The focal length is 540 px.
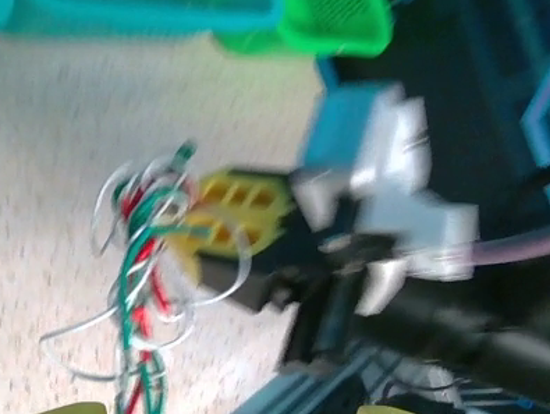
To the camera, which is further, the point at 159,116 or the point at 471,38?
the point at 471,38

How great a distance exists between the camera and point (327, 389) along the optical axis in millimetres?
580

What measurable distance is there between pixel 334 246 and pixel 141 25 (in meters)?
0.263

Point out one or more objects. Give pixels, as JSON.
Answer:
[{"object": "cables", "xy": [142, 276]}]

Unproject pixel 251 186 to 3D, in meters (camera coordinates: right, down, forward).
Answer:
(-0.011, -0.009, 0.250)

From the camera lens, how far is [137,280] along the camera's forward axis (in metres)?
0.196

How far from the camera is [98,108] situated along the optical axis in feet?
1.479

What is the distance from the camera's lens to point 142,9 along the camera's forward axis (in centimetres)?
37.2

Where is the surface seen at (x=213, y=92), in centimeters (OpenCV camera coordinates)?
(-6.5, -11.9, 56.8)

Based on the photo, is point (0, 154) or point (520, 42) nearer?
point (0, 154)

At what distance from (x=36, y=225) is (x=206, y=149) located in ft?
0.660

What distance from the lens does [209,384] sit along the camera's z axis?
0.461 meters

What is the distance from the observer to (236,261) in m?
0.230

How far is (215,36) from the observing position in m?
0.588

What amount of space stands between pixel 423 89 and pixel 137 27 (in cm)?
45.4

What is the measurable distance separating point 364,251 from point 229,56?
18.55 inches

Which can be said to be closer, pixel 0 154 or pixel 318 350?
pixel 318 350

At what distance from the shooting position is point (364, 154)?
174 mm
